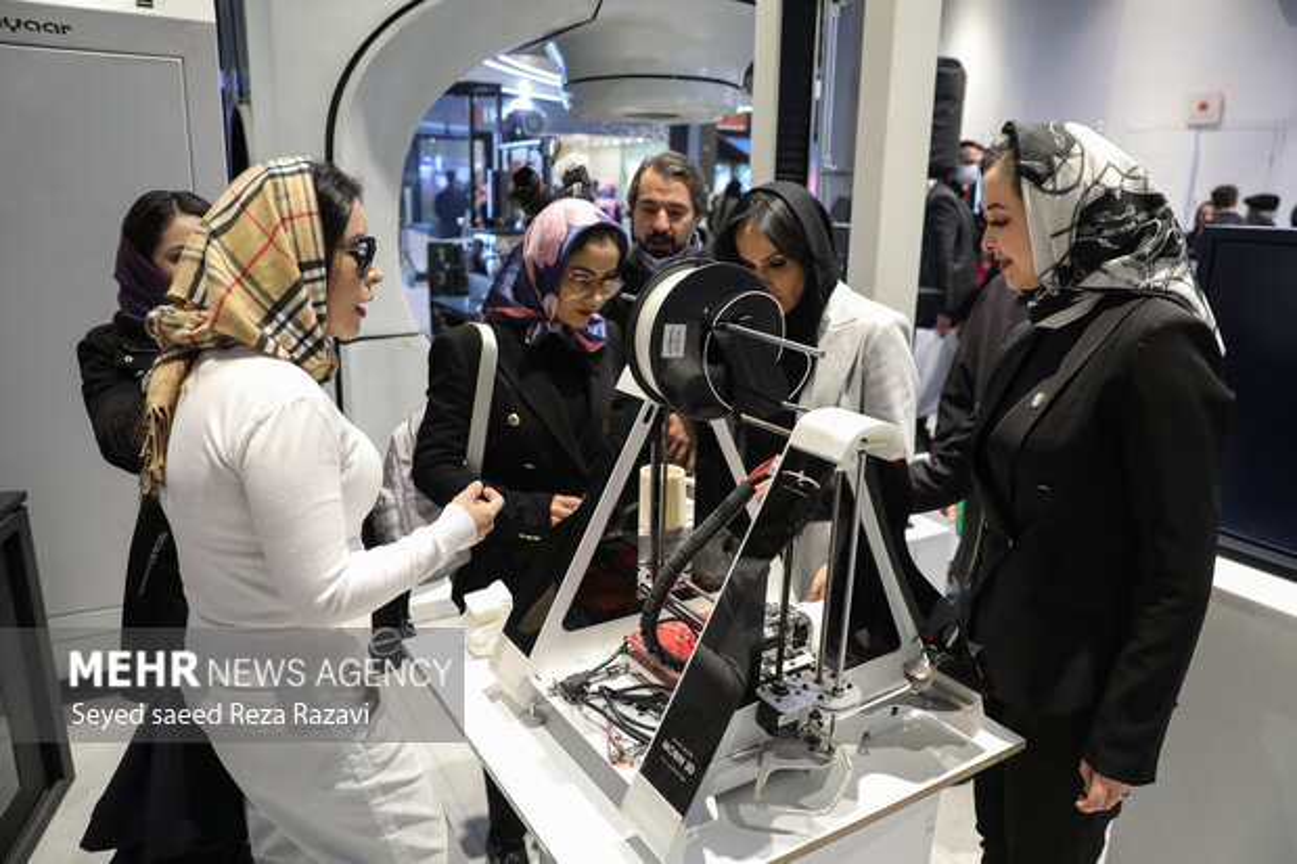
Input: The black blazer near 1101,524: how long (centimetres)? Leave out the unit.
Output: 66.5
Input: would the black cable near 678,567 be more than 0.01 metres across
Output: yes
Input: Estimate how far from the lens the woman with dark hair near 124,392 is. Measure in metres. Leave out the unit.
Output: 2.341
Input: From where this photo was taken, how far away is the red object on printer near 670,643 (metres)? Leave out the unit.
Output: 1.620
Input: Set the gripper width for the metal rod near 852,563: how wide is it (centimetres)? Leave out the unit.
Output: 0.8
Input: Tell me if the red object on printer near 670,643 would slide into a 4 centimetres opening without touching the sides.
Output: no
